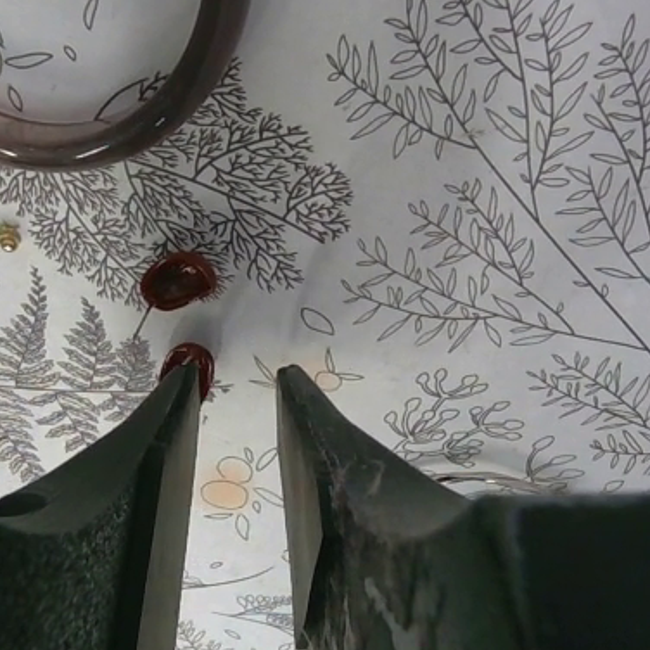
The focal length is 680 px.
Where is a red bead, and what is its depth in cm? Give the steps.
Position in the image: (184, 279)
Edges: (166, 258), (188, 303)
Apparent size = √((188 - 166)² + (303 - 258)²) = 50 px
True size ≈ 1.1 cm
Distance from the camera = focal length · true size / apparent size = 680 · 1.1 / 50 = 15.0 cm
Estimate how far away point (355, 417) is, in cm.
16.6
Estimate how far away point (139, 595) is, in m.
0.067
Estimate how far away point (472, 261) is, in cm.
14.2
